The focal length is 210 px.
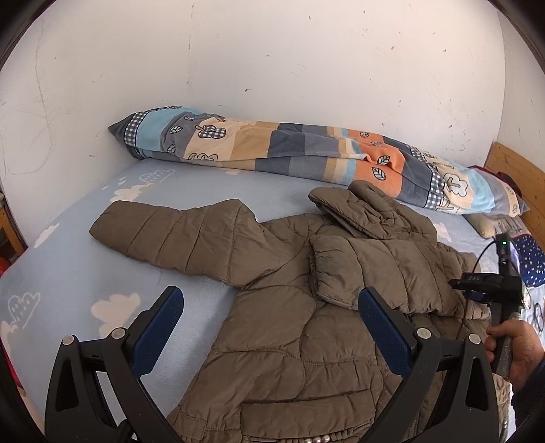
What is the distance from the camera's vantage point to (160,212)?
0.409m

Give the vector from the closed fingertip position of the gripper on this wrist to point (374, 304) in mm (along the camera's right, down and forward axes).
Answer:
(51, 2, -43)

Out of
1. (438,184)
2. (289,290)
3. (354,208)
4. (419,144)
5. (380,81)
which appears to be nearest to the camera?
(289,290)

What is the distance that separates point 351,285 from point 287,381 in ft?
0.481

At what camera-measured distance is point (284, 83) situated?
0.851 meters

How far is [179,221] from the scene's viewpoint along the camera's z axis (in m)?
0.382

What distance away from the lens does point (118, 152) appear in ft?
2.032

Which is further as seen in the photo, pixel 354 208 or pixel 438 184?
pixel 438 184

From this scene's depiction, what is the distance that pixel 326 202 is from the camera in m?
0.399

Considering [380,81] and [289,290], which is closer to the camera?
[289,290]

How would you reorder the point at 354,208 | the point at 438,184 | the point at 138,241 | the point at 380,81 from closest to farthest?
the point at 138,241
the point at 354,208
the point at 438,184
the point at 380,81

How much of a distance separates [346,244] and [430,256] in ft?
0.583

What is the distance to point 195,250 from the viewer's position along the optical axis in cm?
30.9

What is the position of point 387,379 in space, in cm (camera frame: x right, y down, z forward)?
(13.6, 17.6, 16.7)

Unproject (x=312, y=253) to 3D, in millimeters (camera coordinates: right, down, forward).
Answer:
(64, 39, 310)

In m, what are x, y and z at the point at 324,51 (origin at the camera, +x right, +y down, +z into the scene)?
(0.253, -0.832, 0.708)

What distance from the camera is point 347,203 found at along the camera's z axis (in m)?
0.410

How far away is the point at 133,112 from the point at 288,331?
0.927 meters

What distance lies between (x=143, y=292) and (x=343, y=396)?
0.310 meters

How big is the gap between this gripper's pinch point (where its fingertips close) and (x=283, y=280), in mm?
160

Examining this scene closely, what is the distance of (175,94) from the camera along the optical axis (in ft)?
2.843

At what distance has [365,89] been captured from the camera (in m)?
0.780

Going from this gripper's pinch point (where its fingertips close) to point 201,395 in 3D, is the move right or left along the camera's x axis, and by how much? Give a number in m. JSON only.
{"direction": "left", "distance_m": 0.068}

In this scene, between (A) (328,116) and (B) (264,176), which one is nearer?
(B) (264,176)

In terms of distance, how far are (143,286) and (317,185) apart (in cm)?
53.1

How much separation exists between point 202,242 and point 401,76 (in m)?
1.133

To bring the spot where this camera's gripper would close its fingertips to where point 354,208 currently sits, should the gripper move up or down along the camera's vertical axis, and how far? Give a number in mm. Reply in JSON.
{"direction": "up", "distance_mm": 74}
